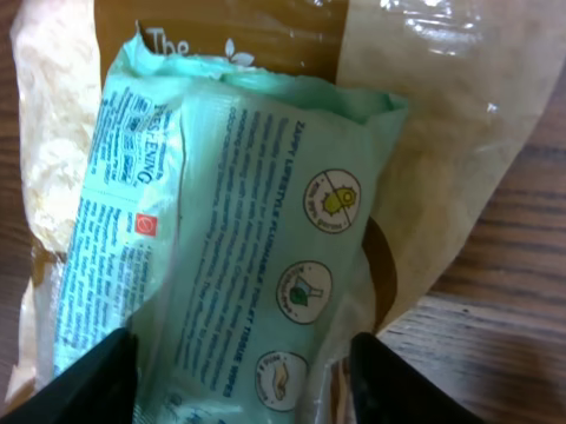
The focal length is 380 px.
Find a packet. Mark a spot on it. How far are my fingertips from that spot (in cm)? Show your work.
Where the fingertips would meet: pixel (252, 350), depth ≈ 9.5 cm
Packet: pixel (271, 141), depth ≈ 7.9 cm
Forward = object depth − fingertip depth = 7.9 − 9.5 = -1.6 cm
Right of the fingertips ≈ 0.4 cm
Down from the fingertips ≈ -4.9 cm
Total distance = √(forward² + right² + down²) = √((-1.6)² + 0.4² + (-4.9)²) = 5.2 cm
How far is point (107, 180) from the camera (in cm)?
9.5
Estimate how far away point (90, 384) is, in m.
0.07
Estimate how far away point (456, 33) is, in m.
0.08
